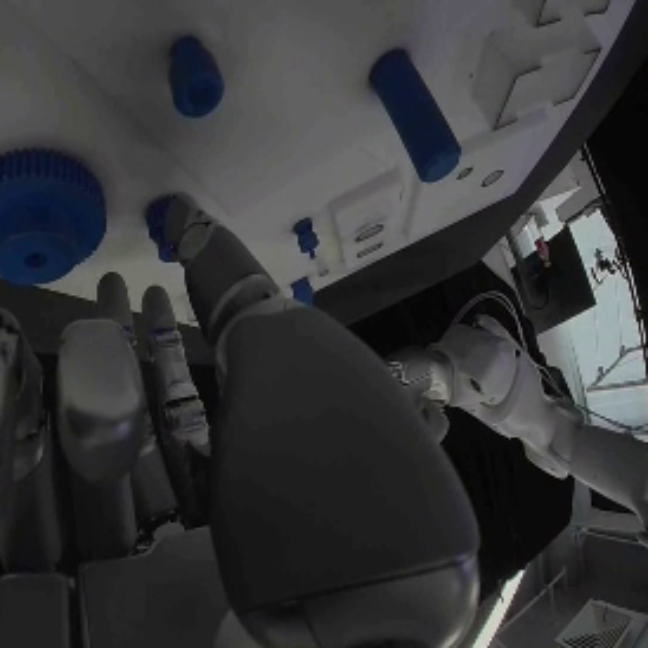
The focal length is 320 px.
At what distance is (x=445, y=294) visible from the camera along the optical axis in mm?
1418

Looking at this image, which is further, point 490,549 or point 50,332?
point 490,549

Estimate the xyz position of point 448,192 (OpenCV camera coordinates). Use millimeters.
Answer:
(106, -86, 254)

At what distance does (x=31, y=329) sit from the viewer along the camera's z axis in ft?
0.541

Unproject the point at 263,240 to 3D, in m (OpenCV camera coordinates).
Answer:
(-0.040, -0.047, 0.214)

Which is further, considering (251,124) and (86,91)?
(251,124)

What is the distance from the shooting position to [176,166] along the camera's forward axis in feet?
0.388

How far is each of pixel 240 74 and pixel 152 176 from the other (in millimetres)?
59

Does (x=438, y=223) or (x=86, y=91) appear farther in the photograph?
(x=438, y=223)

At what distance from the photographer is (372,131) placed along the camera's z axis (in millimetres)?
135

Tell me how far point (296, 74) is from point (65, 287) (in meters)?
0.159

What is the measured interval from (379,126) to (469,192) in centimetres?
17.9

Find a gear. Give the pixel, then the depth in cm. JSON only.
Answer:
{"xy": [31, 211], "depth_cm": 7.6}

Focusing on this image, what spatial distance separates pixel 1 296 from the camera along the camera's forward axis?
0.392 feet

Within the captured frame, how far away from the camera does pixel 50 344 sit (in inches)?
7.74

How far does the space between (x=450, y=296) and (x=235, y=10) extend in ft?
4.847

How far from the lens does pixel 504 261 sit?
1.644 m

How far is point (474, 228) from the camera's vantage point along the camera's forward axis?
0.437 metres
